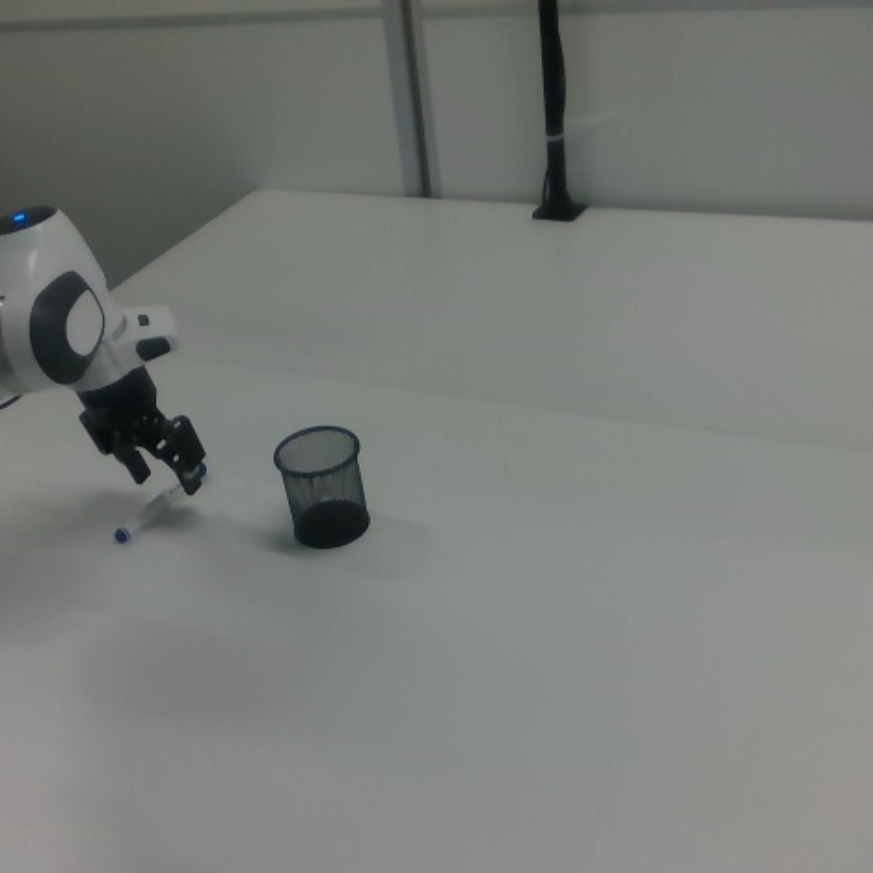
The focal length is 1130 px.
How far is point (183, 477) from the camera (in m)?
1.23
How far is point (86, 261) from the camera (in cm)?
107.7
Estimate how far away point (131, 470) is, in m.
1.28
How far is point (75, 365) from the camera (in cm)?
102.3
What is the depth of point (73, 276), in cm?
104.7
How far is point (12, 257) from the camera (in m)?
1.02
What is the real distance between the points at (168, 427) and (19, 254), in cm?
24.4
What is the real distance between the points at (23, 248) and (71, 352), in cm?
10.7
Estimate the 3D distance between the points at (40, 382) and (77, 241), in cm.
14.9
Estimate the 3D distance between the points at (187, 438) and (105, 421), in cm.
8.6
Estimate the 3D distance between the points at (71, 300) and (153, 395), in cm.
19.1
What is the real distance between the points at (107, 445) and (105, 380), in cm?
15.5
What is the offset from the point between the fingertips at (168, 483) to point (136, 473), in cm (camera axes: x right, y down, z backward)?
-3.8, -1.0, -0.8
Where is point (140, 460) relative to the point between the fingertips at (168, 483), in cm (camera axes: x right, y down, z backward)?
-3.4, -2.5, -1.0
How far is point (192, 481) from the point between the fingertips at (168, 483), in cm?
5.4
